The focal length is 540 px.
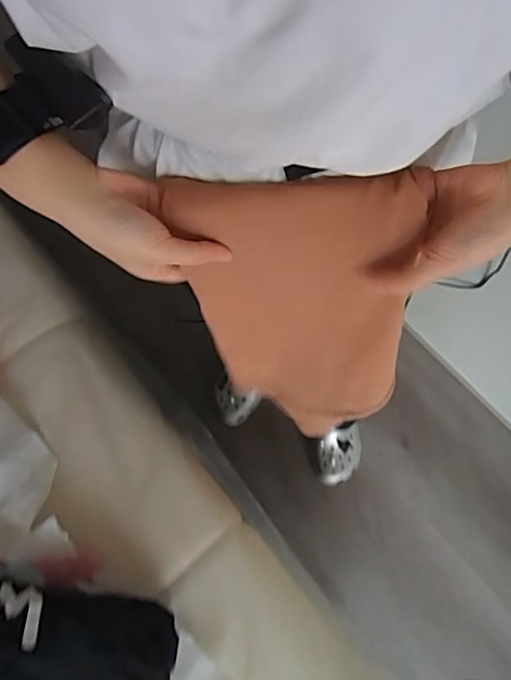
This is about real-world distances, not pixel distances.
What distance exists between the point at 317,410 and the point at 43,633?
16.14 inches

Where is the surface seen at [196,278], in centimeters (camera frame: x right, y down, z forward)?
(-4.8, -5.6, 46.6)

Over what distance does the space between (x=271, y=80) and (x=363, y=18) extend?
7.4 cm

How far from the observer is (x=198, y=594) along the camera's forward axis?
758 mm

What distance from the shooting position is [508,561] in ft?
3.823

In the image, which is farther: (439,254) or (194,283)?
(194,283)

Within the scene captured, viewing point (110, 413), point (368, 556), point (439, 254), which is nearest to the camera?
point (439, 254)

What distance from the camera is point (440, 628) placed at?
1129 millimetres

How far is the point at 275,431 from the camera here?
4.337 ft

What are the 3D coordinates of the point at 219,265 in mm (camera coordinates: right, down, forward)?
(-28, -65, 452)

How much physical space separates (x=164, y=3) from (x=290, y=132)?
11.4cm

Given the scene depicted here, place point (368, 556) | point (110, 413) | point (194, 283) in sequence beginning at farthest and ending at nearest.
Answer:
point (368, 556) > point (110, 413) > point (194, 283)

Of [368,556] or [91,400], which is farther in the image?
[368,556]

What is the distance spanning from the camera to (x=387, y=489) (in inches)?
48.07

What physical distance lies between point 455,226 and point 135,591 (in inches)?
24.47

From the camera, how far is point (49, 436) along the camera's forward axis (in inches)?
33.46

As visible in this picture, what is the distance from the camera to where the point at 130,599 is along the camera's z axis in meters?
0.743

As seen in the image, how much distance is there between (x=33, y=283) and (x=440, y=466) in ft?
3.017

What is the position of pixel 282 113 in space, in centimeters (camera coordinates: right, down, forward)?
(1.6, -13.2, 29.9)

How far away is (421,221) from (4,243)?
2.725ft

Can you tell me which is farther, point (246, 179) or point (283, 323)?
point (283, 323)

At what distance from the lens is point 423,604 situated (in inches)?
44.84

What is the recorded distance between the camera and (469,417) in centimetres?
125.3
